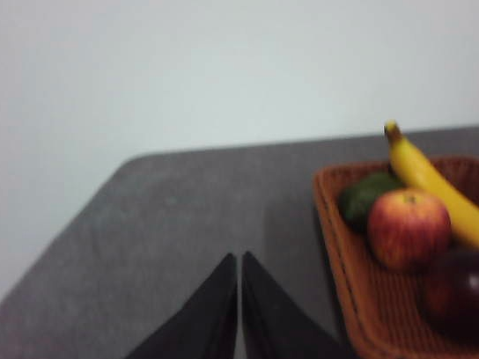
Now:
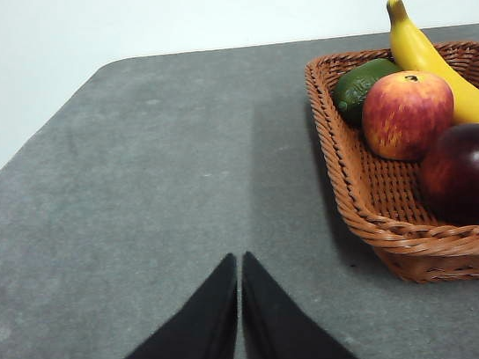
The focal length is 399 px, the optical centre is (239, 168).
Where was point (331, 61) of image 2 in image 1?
[336, 172]
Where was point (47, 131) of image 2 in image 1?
[73, 229]
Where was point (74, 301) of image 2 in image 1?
out of view
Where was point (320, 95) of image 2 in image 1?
[326, 206]
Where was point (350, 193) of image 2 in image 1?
[357, 317]
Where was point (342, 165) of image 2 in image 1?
[350, 287]
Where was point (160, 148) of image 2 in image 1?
[178, 250]
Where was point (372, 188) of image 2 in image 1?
[379, 301]
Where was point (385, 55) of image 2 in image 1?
[385, 169]
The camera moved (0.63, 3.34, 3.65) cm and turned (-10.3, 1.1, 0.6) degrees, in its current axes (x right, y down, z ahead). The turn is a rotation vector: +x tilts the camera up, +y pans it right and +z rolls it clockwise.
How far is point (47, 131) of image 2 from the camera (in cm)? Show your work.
Match in image 1: (73, 229)
Lens distortion: small
Without the rotation = (73, 229) rotated by (10.3, -1.1, -0.6) degrees = (66, 159)
Shift in y = 159 − 131 = 28 px
Pixels from centre = 159 − 168 = -9 px
Depth = (focal length × move down − pixels from centre × move ahead) / shift = (399 × 3.34 − (-9) × 3.65) / 28 = (1332.66 − (-32.85)) / 28 = 1365.51 / 28 = 48.8 cm
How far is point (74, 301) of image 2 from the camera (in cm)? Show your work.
Match in image 1: out of view, so can't triangulate
Depth ≈ 26.7 cm
